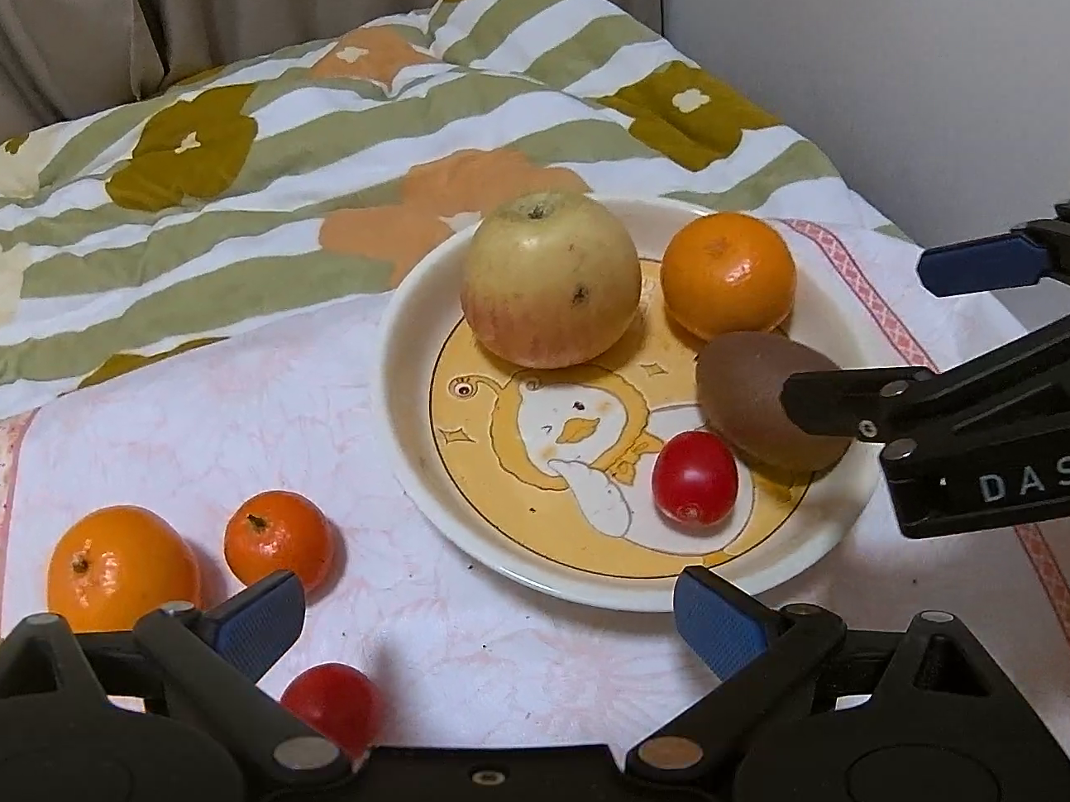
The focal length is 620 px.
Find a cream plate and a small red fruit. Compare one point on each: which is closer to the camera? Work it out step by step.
Cream plate: at (528, 468), depth ≈ 22.9 cm
Small red fruit: at (694, 483), depth ≈ 19.6 cm
Compare the depths: 19.6 < 22.9
Answer: small red fruit
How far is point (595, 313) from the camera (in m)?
0.22
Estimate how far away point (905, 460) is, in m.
0.09
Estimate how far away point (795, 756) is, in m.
0.06
